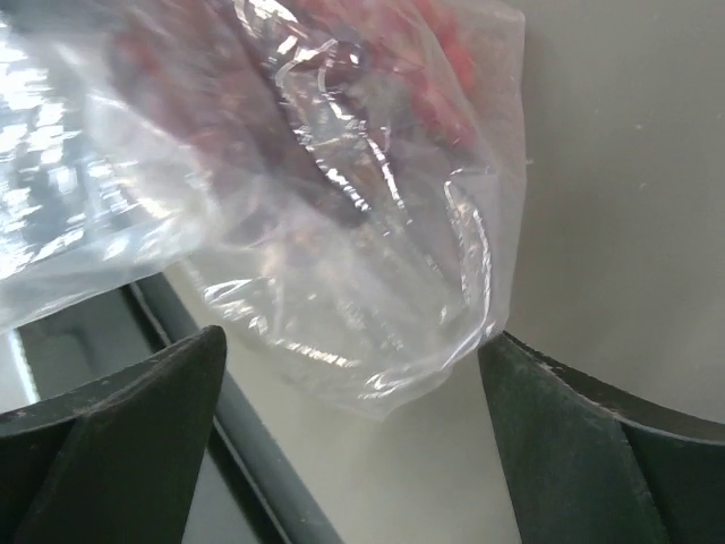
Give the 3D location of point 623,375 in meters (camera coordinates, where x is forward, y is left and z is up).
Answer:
(0.168, -0.100, -0.038)

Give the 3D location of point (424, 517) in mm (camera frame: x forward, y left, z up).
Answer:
(196, -27, -107)

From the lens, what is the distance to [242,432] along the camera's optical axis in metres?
0.259

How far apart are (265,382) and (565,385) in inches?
7.62

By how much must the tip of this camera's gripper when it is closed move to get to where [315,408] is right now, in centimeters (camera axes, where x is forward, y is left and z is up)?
(8.6, 2.1, -5.0)

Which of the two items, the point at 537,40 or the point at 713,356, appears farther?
the point at 537,40

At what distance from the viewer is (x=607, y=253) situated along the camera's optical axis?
181 millimetres

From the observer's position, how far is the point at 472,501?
0.186 meters

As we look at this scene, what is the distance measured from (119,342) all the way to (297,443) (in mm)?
170

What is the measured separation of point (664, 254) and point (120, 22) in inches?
8.18

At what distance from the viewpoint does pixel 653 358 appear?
0.542 ft

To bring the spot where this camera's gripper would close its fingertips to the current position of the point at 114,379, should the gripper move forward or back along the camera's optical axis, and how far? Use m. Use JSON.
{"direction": "back", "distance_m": 0.052}

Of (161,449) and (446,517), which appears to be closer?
(161,449)

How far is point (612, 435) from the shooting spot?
0.071 metres

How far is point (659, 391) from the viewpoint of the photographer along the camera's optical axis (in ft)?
0.531

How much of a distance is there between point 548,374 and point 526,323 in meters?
0.093

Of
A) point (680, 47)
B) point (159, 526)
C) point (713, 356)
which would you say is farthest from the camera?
point (680, 47)

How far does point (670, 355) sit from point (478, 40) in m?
0.171

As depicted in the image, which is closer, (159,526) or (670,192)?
(159,526)

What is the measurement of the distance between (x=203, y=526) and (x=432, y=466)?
142 mm

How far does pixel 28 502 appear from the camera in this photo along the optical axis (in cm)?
6.1

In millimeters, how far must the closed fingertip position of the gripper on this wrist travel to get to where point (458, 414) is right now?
79

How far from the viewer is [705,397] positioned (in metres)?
0.155

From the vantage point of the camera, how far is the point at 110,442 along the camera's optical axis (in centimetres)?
7.9

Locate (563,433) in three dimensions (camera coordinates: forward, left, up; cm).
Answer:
(8.8, -4.0, -3.2)

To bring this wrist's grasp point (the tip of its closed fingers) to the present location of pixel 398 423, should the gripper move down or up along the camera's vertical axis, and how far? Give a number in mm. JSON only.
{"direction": "down", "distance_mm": 50}

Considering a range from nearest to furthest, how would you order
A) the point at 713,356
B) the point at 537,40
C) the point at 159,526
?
the point at 159,526 < the point at 713,356 < the point at 537,40
